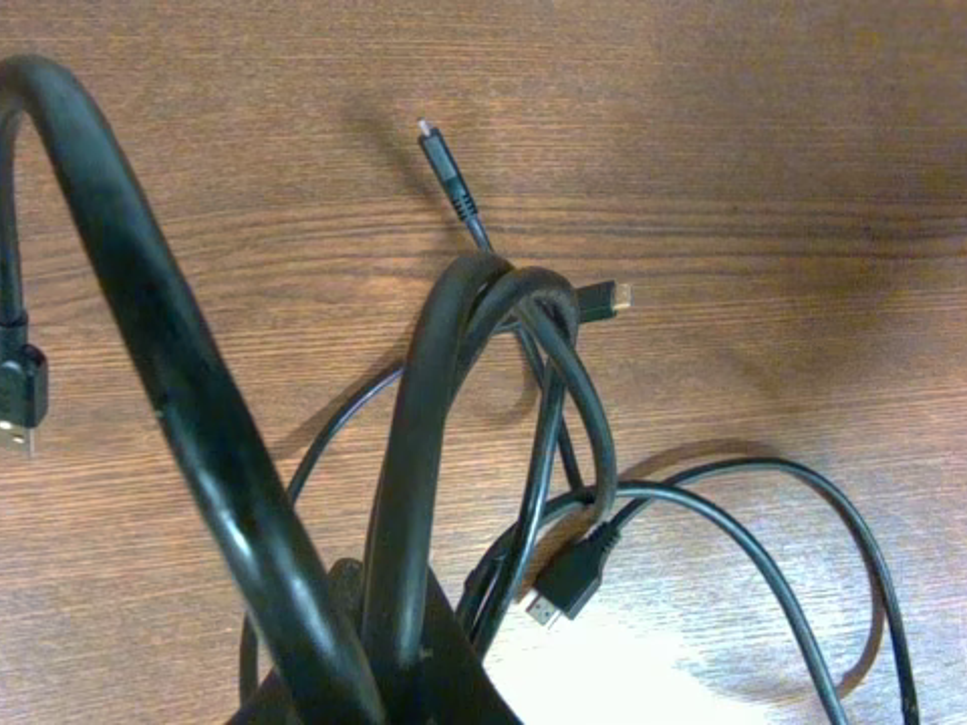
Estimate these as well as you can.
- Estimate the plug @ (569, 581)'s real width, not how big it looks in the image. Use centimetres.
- 2.2 cm
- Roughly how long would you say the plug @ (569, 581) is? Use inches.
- 2.0 in
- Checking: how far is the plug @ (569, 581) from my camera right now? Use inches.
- 11.0 in
